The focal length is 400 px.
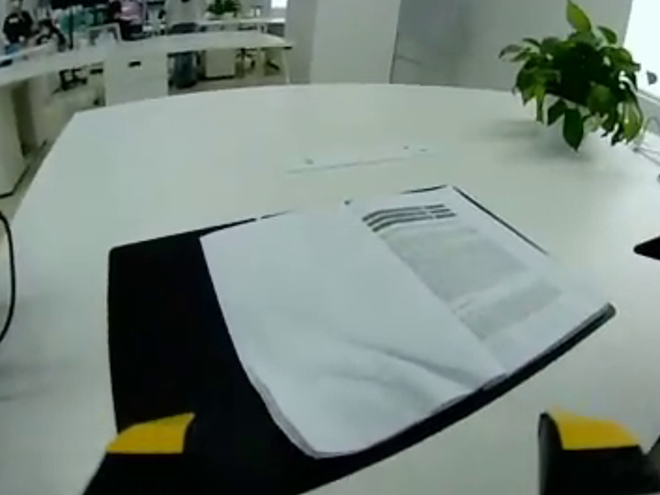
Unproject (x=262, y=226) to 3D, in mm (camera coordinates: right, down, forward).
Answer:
(-79, -24, 458)

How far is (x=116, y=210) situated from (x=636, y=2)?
284.7 cm

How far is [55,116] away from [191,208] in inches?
165.03

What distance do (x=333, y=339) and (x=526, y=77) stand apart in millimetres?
901

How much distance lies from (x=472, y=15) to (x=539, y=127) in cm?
233.3

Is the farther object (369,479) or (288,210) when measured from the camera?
(288,210)

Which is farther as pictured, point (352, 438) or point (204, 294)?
point (204, 294)

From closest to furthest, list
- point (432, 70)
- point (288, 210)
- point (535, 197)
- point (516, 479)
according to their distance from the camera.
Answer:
point (516, 479), point (288, 210), point (535, 197), point (432, 70)

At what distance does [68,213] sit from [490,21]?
3.156 meters

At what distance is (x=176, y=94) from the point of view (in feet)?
13.552

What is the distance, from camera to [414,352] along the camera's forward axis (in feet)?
1.011

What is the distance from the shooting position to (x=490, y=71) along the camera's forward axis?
8.892ft

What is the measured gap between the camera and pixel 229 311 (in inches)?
13.57

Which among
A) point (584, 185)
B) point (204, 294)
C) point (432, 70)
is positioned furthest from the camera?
point (432, 70)

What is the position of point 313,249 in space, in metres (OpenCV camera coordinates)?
(-0.018, 0.002, 0.424)

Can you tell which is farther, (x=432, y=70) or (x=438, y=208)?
(x=432, y=70)

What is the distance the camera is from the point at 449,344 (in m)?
0.314

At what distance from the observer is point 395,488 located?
219 mm

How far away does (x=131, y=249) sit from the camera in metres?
0.412

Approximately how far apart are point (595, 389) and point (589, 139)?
1.036m

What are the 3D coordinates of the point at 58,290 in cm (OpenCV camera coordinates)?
(-29.0, 4.6, 34.5)

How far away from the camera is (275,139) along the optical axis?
71.5cm

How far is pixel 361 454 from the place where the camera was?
0.789 ft
